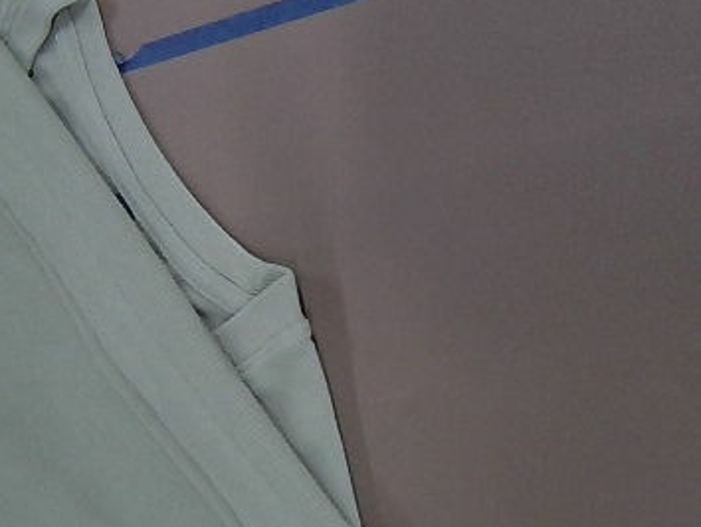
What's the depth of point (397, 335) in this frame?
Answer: 34.7 cm
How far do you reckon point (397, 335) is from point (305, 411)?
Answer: 4.9 cm
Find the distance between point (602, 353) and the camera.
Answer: 31.7 cm
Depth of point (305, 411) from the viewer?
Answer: 36.1 cm
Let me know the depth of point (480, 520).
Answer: 33.2 cm
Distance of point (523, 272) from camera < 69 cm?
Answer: yes
